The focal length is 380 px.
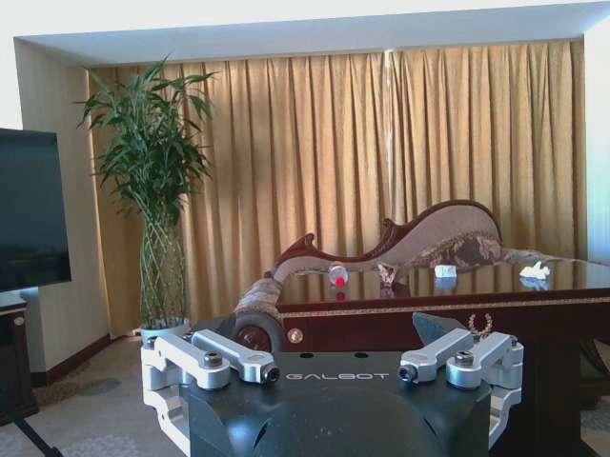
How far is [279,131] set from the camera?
3188mm

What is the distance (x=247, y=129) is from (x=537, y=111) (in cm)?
248.5

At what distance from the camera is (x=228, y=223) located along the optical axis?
3238 mm

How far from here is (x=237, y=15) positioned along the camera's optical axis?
93.11 inches

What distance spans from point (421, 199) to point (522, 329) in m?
2.27

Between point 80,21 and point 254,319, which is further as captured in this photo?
point 80,21

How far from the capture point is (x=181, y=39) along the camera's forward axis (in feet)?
8.56

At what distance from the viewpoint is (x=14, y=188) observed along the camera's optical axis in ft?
7.05

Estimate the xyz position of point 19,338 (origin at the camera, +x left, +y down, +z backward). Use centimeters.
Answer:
(159.1, 58.6, -206.6)

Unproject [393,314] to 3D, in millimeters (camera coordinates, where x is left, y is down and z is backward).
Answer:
(-251, 237, -1089)

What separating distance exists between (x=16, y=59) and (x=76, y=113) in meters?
0.61

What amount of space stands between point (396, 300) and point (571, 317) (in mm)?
513

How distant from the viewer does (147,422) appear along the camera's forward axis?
6.613ft

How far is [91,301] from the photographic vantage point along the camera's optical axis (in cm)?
305.7

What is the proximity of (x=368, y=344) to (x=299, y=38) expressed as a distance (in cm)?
237.7

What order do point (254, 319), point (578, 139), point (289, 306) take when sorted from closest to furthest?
point (289, 306) < point (254, 319) < point (578, 139)

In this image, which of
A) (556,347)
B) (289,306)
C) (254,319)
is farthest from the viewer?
(254,319)

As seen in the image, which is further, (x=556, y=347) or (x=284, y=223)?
(x=284, y=223)

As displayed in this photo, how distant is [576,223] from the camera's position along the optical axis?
10.457 ft

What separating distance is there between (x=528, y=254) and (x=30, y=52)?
3.52 m

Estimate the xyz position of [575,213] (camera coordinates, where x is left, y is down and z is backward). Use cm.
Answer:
(-229.7, -16.4, -318.8)

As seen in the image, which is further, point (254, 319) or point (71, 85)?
point (71, 85)

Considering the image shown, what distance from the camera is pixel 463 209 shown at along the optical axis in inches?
104.64
